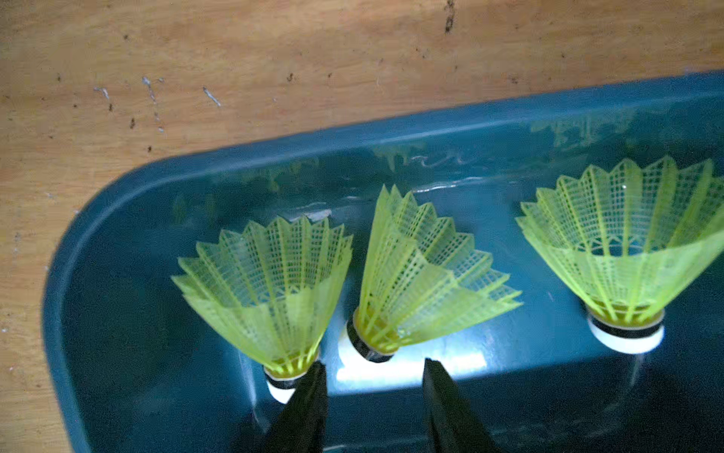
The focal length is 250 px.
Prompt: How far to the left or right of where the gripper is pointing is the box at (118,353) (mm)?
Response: The horizontal offset in the image from the tool tip to the box at (118,353) is 78 millimetres left.

